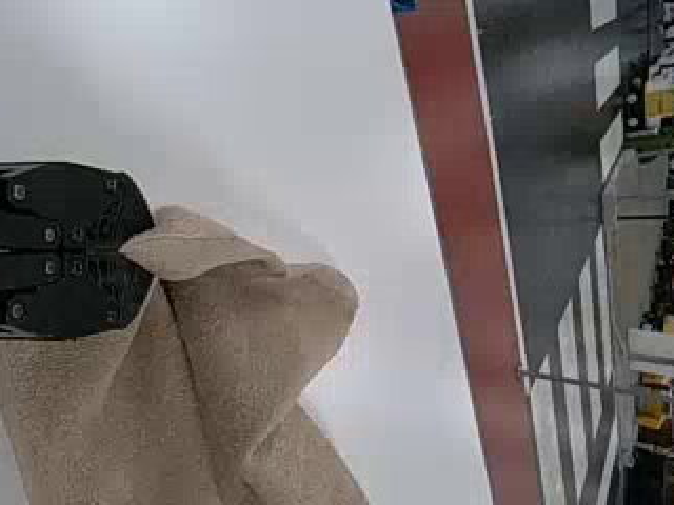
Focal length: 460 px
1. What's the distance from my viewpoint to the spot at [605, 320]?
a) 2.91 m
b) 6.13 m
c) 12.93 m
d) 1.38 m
b
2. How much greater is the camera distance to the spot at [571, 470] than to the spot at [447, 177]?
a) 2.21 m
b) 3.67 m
a
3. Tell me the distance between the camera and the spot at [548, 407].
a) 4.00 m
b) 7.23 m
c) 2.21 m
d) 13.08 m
a
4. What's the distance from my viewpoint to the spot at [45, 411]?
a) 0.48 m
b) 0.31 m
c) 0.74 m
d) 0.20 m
d
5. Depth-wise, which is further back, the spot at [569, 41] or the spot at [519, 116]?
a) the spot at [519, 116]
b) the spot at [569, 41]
b
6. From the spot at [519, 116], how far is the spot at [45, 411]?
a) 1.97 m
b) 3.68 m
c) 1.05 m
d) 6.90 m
b
